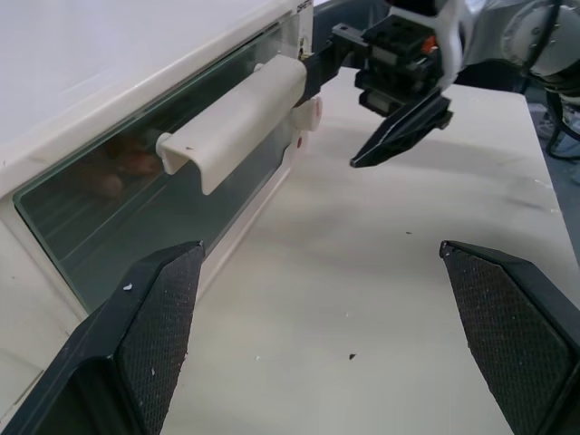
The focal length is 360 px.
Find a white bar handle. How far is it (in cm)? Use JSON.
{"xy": [224, 133], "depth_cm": 18.2}
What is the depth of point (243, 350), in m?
0.257
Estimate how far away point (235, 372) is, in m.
0.245
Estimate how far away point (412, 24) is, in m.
0.229
